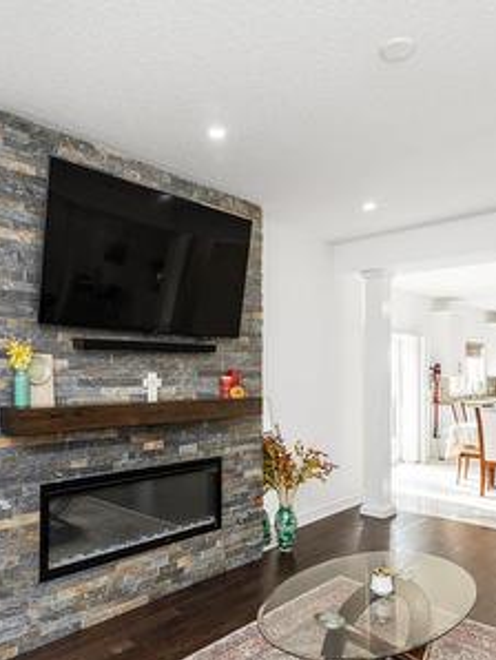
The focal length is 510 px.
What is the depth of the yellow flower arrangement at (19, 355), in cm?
245.7
